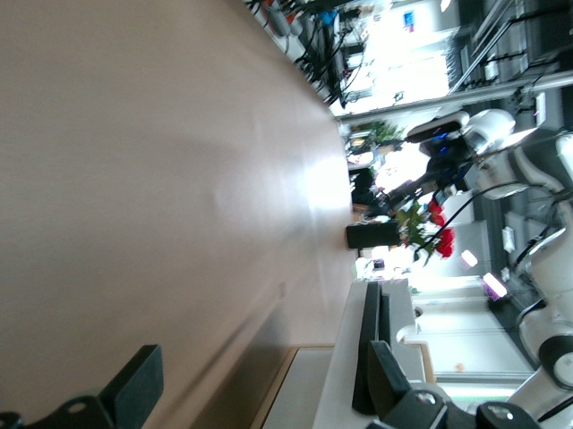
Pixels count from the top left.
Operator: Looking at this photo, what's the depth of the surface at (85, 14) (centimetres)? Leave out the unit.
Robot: 23.7
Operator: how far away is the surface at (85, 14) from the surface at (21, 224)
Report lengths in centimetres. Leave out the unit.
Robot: 15.5
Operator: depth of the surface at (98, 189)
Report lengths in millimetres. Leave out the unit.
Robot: 230
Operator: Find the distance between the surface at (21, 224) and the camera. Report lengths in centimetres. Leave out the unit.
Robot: 18.0
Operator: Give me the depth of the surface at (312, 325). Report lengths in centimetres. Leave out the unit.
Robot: 70.8
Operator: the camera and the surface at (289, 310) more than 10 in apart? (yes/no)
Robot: yes
